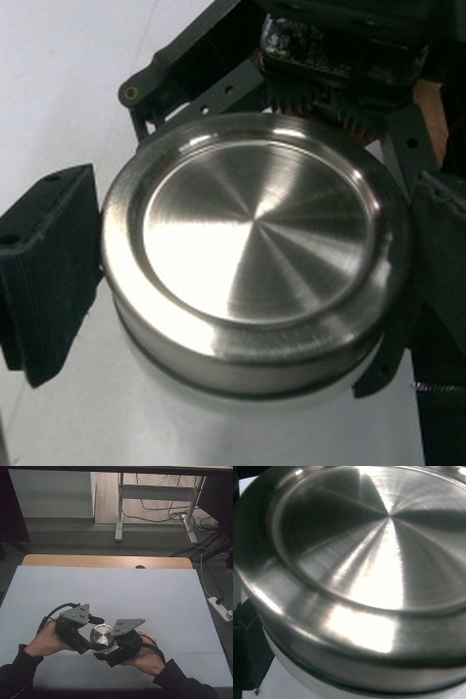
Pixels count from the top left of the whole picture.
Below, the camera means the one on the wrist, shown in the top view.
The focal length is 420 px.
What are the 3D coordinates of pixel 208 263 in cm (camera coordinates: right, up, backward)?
(-0.5, -0.7, -9.6)

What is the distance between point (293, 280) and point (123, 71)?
0.996 feet

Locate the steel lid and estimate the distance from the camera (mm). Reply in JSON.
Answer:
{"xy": [257, 242], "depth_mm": 98}

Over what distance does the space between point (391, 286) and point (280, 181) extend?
0.119ft

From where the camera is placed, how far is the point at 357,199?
104 millimetres

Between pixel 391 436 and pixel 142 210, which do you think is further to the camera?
pixel 391 436

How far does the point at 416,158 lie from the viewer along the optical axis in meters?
0.131

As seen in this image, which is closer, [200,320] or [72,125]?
[200,320]

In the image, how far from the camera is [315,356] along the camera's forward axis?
0.093 meters

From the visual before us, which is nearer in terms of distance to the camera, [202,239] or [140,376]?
[202,239]

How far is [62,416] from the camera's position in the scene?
20.4cm

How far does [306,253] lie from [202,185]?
0.031 metres

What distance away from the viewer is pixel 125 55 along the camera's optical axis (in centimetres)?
35.2

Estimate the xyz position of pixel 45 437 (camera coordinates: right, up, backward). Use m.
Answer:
(-0.089, -0.098, -0.199)

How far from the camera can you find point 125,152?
11.63 inches

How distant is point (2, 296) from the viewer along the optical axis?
0.249ft

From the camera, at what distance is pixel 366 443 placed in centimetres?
20.9
